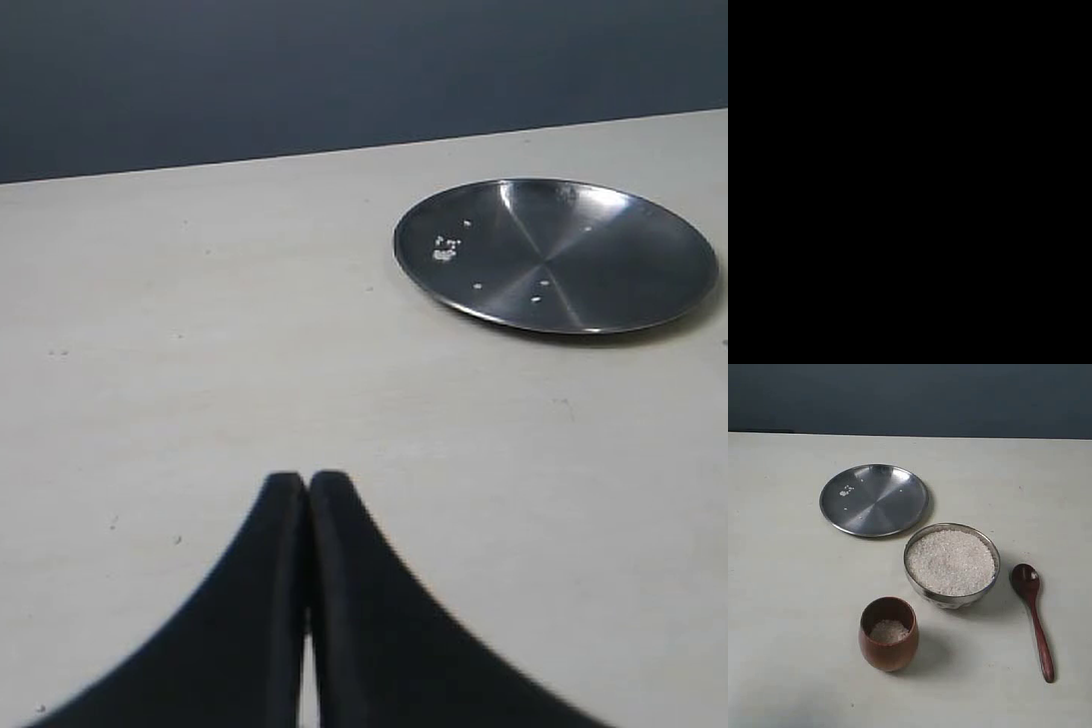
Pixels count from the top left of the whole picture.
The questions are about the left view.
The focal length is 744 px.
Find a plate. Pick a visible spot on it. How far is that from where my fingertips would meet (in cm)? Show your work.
Where the fingertips would meet: at (307, 529), depth ≈ 12.0 cm
Plate: at (557, 255), depth ≈ 49.7 cm
Forward = object depth − fingertip depth = 49.7 − 12.0 = 37.7 cm
Right of the fingertips ≈ 17.1 cm
Down from the fingertips ≈ -8.1 cm
Straight-line distance = √(forward² + right² + down²) = √(37.7² + 17.1² + (-8.1)²) = 42.2 cm
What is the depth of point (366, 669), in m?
0.066
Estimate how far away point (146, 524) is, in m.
0.332
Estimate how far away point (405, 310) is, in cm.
46.0
